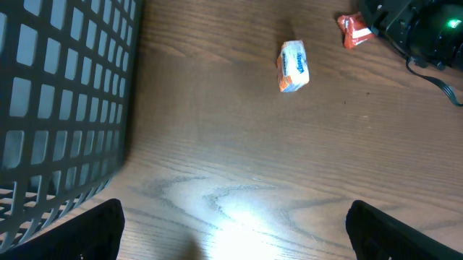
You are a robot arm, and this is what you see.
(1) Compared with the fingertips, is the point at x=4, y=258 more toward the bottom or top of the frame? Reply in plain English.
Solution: The point at x=4, y=258 is closer to the bottom edge than the fingertips.
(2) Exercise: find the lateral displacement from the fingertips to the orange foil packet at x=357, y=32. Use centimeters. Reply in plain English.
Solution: To line the gripper up with the orange foil packet at x=357, y=32, it needs to move 18.1 centimeters to the right.
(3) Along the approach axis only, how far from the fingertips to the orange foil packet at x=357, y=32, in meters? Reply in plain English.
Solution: Along the gripper's pointing direction, the orange foil packet at x=357, y=32 lies ahead of the fingertips by 0.297 meters.
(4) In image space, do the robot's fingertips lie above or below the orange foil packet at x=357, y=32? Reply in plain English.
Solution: In the image, the robot's fingertips are below the orange foil packet at x=357, y=32.
